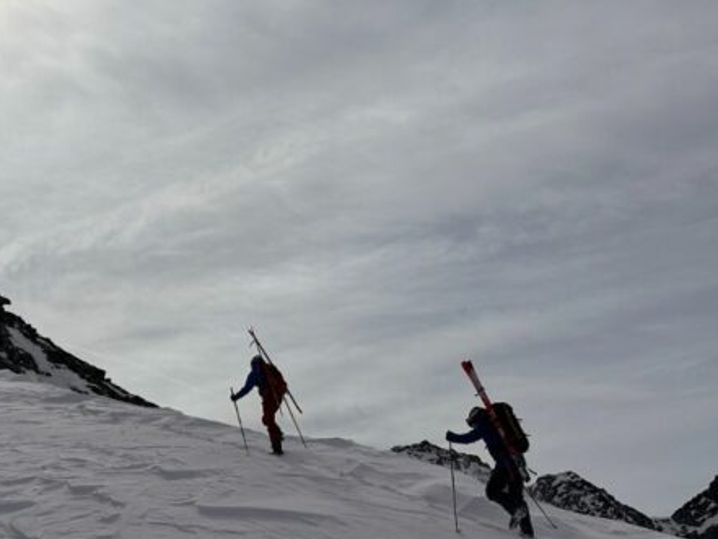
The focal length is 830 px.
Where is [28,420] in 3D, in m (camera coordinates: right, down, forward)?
(-6.83, 3.11, 16.80)

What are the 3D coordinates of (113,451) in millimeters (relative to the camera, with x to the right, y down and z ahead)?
(-4065, 2986, 13533)

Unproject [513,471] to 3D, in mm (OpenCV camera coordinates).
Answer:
(2021, 2684, 11488)

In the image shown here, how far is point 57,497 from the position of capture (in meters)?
10.5

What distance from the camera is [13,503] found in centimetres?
1014

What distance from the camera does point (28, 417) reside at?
1725 centimetres

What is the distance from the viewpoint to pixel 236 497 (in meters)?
10.7

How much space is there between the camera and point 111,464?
12.5 meters

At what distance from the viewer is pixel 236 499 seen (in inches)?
419

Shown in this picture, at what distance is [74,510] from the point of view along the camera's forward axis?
32.3 feet

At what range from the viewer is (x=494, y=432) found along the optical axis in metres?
11.6

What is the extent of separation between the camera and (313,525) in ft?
32.3
